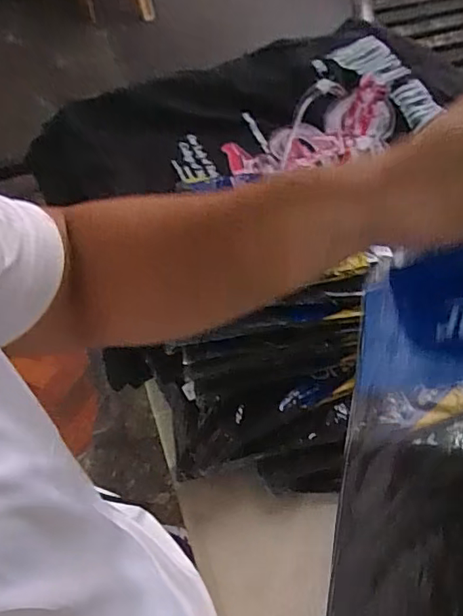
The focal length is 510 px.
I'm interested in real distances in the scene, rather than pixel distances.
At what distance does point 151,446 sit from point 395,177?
1420mm

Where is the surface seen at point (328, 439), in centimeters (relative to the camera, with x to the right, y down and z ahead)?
(11.2, 15.0, 54.6)

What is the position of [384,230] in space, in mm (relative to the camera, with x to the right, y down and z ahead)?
(87, -40, 282)

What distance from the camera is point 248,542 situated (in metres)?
0.55

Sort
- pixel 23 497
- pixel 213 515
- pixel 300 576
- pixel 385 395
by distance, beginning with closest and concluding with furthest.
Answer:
pixel 23 497 < pixel 385 395 < pixel 300 576 < pixel 213 515

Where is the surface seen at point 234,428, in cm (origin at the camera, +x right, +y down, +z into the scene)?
(0.8, 14.1, 57.2)

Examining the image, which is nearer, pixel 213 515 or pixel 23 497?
pixel 23 497

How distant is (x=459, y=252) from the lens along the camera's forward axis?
281 millimetres

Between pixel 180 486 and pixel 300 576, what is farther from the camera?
pixel 180 486

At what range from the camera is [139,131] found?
41.59 inches

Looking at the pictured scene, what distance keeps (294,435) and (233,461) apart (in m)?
0.07

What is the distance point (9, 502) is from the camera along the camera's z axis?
227mm

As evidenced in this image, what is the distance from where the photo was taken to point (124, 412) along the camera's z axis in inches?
63.30

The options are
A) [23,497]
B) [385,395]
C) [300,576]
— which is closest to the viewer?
[23,497]

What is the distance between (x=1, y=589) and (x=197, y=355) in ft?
1.20

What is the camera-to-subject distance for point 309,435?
55.1cm

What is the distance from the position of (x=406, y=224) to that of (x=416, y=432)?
0.12 metres

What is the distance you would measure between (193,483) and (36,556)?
366mm

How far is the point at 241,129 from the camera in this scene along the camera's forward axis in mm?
1006

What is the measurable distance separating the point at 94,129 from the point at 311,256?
0.86 metres

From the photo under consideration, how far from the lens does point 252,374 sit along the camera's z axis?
0.58 m

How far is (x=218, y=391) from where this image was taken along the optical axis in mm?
584

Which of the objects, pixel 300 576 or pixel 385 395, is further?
pixel 300 576
